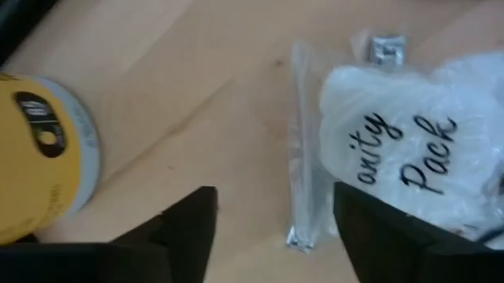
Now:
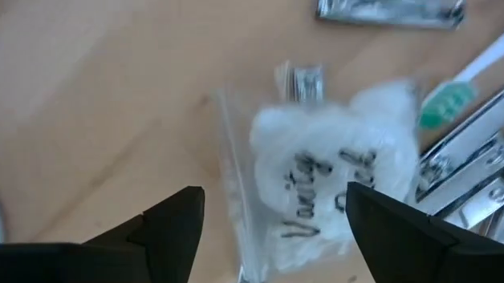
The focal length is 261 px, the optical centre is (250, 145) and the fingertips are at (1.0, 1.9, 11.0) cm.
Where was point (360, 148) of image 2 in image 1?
[438, 115]
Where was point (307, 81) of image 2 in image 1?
[386, 50]
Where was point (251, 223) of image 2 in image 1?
[309, 183]
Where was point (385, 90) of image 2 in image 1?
[475, 59]
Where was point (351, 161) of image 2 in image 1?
[426, 127]
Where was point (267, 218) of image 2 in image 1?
[325, 181]
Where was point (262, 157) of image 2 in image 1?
[329, 114]
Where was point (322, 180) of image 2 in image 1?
[390, 144]
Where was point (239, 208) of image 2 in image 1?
[298, 167]
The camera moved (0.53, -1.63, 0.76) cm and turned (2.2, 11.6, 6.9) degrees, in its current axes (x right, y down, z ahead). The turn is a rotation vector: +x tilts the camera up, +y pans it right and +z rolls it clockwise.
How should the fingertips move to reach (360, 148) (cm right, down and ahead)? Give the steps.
Match in image 1: (438, 115)
Lens distortion: small
Without the rotation = (438, 115) rotated by (-2.2, -11.6, -6.9) degrees = (363, 111)
Parallax in y = 111 − 148 = -37 px
Pixels from centre = 111 − 145 = -34 px
Depth = (focal length × move down − pixels from centre × move ahead) ÷ parallax = (261 × (-1.63) − (-34) × 0.76) ÷ (-37) = (-425.43 − (-25.84)) ÷ (-37) = -399.59 ÷ (-37) = 10.8 cm
Right of the camera = (x − centre x) × depth ÷ focal length = (360 − 250) × 10.8 ÷ 261 = 4.6 cm
Down from the camera = (y − centre y) × depth ÷ focal length = (148 − 145) × 10.8 ÷ 261 = 0.1 cm
From the fingertips = (right, down, depth) − fingertips = (4.6, 0.1, 10.8) − (1.0, 1.9, 11.0) = (3.6, -1.8, -0.2) cm
Between the fingers? maybe
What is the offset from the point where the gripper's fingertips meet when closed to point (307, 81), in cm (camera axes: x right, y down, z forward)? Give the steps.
Match in image 1: (386, 50)
Lens distortion: small
Without the rotation = (386, 50) rotated by (-2.2, -11.6, -6.9) degrees = (313, 56)
Parallax in y = 56 − 81 = -25 px
Pixels from centre = 56 − 145 = -89 px
Depth = (focal length × move down − pixels from centre × move ahead) ÷ parallax = (261 × (-1.63) − (-89) × 0.76) ÷ (-25) = (-425.43 − (-67.64)) ÷ (-25) = -357.79 ÷ (-25) = 14.3 cm
Right of the camera = (x − centre x) × depth ÷ focal length = (307 − 250) × 14.3 ÷ 261 = 3.1 cm
Down from the camera = (y − centre y) × depth ÷ focal length = (81 − 145) × 14.3 ÷ 261 = -3.5 cm
From the fingertips = (right, down, depth) − fingertips = (3.1, -3.5, 14.3) − (1.0, 1.9, 11.0) = (2.1, -5.4, 3.3) cm
Between the fingers? no
